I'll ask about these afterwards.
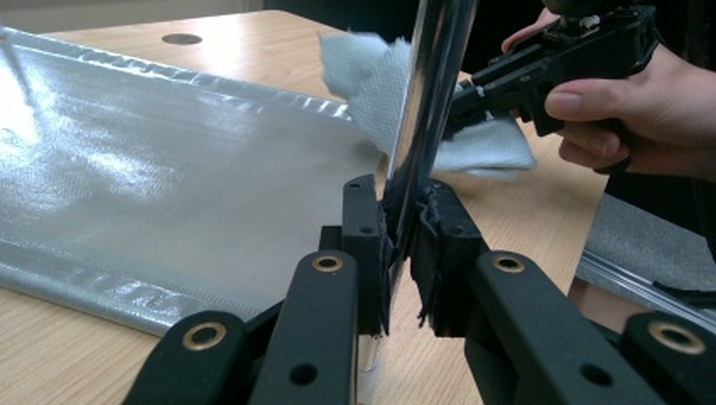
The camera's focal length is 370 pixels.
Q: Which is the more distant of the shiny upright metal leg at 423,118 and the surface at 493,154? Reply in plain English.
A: That would be the surface at 493,154.
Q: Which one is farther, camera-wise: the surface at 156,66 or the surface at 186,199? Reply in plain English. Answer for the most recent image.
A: That would be the surface at 156,66.
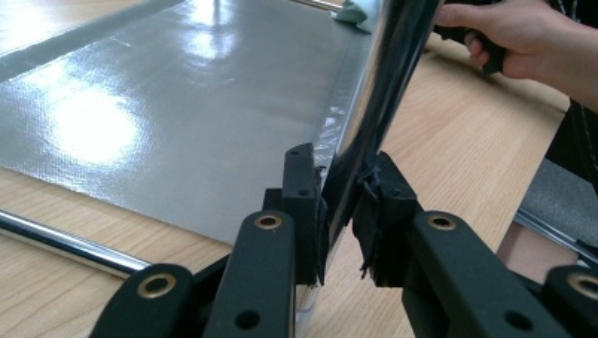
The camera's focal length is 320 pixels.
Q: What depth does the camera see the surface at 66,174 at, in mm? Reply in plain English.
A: Roughly 184 millimetres from the viewpoint.
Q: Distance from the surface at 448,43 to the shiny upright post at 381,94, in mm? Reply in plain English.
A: Looks like 486 millimetres.
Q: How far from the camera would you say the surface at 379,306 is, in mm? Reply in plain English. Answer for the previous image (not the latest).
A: About 82 millimetres from the camera.
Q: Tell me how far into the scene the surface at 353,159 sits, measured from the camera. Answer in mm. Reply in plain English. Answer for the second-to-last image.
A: I'd say 301 millimetres.
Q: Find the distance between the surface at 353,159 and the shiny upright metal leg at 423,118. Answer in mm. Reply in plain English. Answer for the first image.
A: It comes to 220 millimetres.
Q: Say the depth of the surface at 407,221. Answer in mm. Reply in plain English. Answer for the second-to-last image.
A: That's 96 millimetres.
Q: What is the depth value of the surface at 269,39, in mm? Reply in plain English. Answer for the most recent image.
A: Its depth is about 375 millimetres.
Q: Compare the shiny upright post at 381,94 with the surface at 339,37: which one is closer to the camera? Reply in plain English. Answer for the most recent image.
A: Closer: the shiny upright post at 381,94
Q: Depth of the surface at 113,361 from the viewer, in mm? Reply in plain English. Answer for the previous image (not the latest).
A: It's roughly 152 millimetres from the lens.
